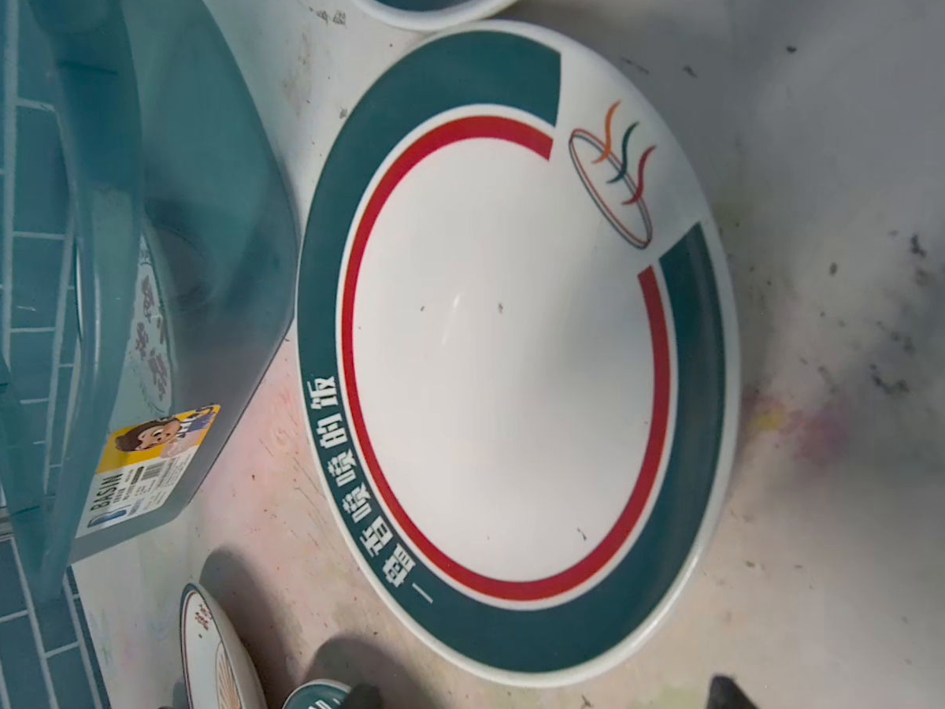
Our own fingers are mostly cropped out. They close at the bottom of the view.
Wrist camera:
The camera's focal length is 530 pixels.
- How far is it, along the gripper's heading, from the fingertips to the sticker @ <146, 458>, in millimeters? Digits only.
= 164
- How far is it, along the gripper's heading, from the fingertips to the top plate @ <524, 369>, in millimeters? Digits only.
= 95
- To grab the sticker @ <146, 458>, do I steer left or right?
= left
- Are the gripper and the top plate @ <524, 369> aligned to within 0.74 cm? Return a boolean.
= False
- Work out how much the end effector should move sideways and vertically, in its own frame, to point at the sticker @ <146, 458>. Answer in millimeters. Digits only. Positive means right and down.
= (-195, 58)
